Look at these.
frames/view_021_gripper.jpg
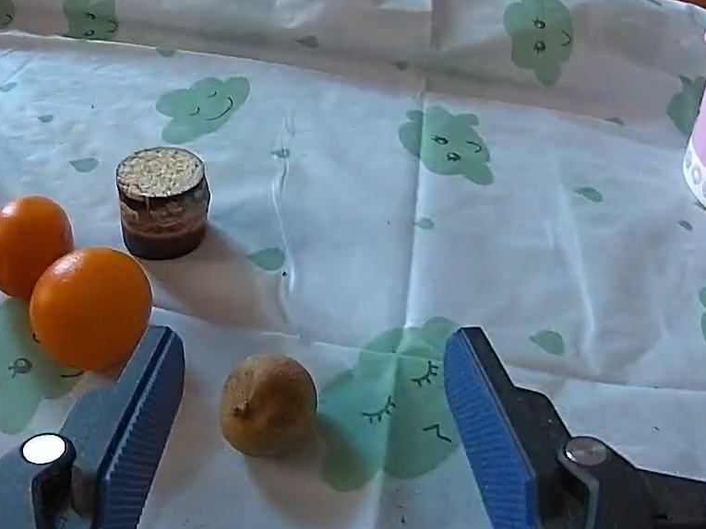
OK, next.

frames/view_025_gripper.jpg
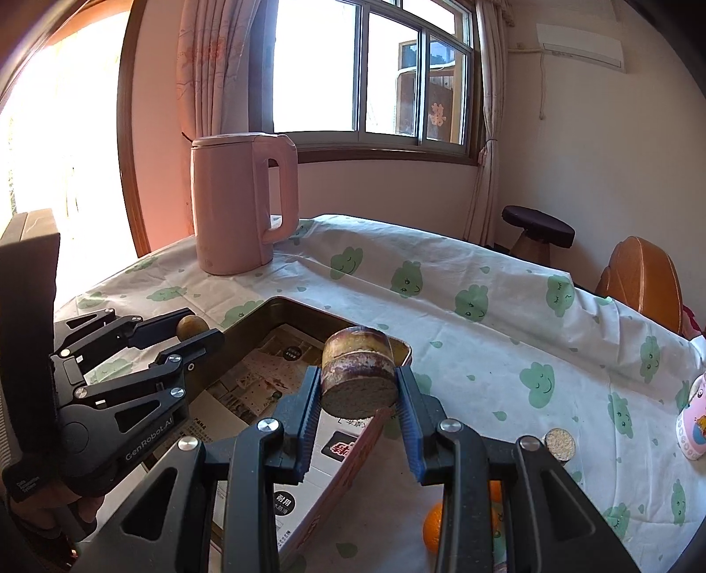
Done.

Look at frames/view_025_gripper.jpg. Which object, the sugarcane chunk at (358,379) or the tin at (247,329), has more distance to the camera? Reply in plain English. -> Probably the tin.
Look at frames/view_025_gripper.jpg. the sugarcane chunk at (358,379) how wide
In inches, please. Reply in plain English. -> About 1.2 inches, judging by the image.
